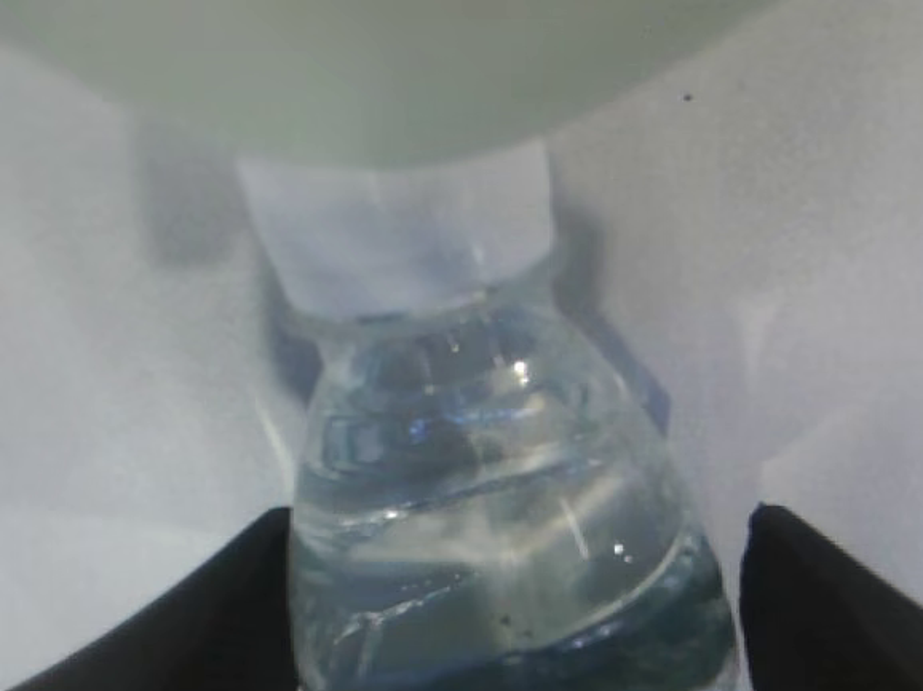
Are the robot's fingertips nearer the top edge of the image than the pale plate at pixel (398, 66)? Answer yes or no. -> no
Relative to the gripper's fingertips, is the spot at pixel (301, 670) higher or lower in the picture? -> lower
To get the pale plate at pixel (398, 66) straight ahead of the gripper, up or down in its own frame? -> up
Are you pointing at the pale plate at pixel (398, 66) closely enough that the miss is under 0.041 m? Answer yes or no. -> no
